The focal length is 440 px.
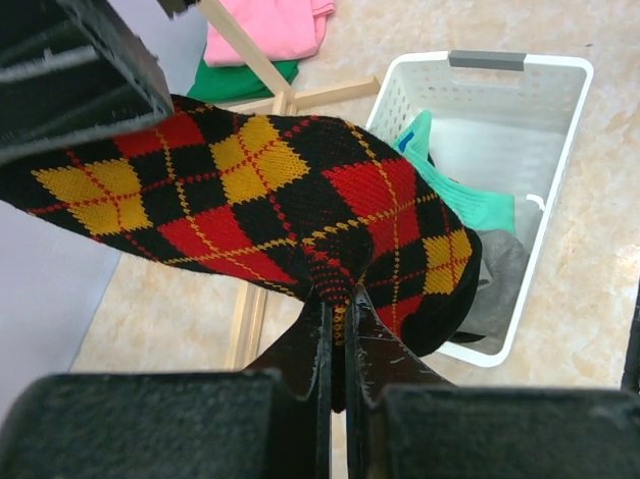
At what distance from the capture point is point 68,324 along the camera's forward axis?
2.360 ft

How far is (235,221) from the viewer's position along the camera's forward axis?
153 mm

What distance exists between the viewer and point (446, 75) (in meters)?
0.48

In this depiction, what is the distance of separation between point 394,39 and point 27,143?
584 millimetres

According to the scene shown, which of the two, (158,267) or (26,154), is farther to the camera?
(158,267)

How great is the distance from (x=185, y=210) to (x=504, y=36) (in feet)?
1.73

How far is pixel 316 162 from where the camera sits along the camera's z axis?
5.22 inches

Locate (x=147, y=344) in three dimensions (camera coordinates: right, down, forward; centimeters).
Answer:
(-24.7, 15.2, 64.3)

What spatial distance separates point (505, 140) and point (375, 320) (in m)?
0.45

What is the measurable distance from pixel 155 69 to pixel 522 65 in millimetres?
404

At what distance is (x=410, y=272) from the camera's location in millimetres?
163

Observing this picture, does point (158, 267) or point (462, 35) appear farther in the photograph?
point (158, 267)

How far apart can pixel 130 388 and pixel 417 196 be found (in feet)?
0.42

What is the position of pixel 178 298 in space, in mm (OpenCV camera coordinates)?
(-204, 85, 645)

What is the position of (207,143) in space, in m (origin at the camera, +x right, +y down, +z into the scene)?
(-0.037, -0.032, 0.148)

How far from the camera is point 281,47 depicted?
0.68 metres

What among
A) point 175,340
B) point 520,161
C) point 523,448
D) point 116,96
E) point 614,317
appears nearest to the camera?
point 523,448

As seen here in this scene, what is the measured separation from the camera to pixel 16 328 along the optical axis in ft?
2.17

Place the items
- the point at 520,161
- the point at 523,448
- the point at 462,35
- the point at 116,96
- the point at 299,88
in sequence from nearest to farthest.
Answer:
the point at 523,448 → the point at 116,96 → the point at 520,161 → the point at 462,35 → the point at 299,88

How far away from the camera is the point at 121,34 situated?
0.11 meters

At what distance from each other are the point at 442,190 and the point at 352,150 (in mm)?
336

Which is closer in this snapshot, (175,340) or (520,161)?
(520,161)

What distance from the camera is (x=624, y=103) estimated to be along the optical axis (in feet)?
1.44
